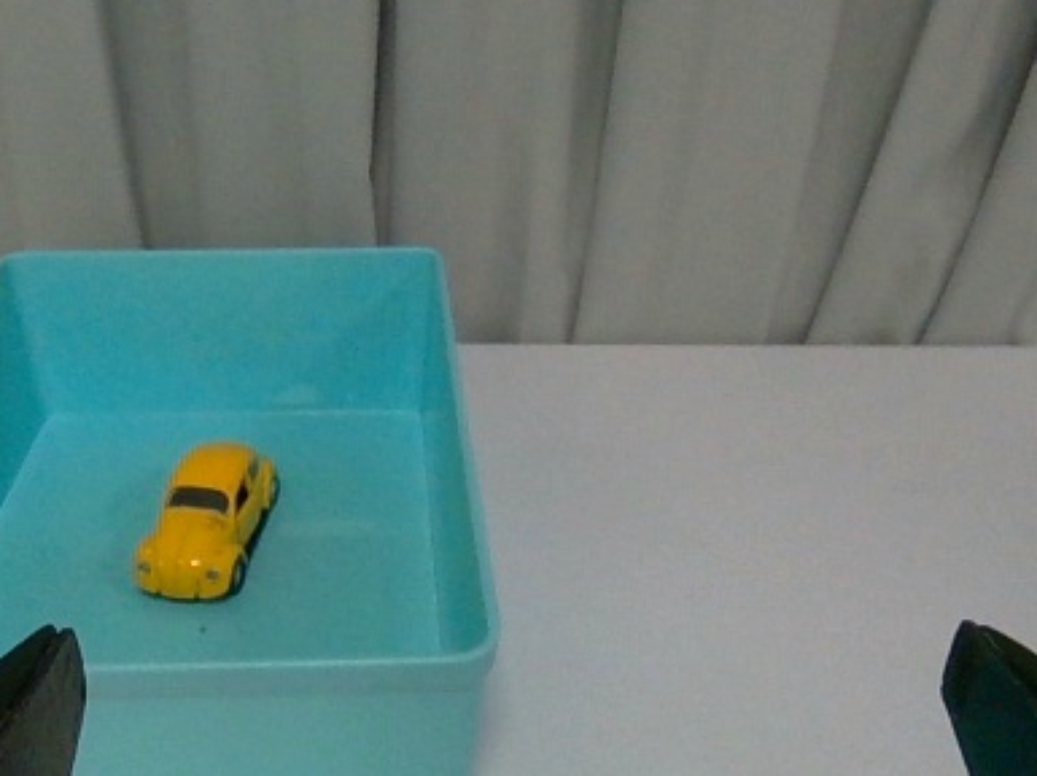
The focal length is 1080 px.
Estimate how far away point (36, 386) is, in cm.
59.8
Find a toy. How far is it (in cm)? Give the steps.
Location: (224, 486)
Endpoints: (163, 505), (250, 540)
Size in pixels = √((250 - 163)² + (540 - 505)²) = 94 px
True size ≈ 4.2 cm
Depth = focal length · true size / size in pixels = 1080 · 4.2 / 94 = 48.3 cm
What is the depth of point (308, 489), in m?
0.553
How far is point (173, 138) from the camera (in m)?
0.601
